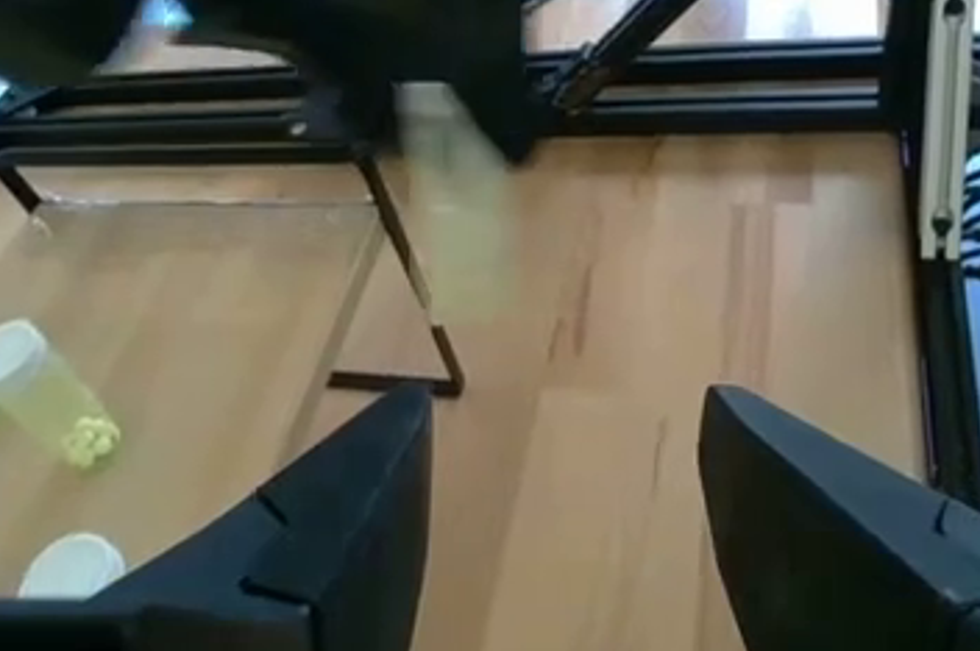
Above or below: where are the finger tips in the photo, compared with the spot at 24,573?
above
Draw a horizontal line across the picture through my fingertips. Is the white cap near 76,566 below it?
yes
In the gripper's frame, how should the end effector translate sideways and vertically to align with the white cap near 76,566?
120 mm to the left, 97 mm down
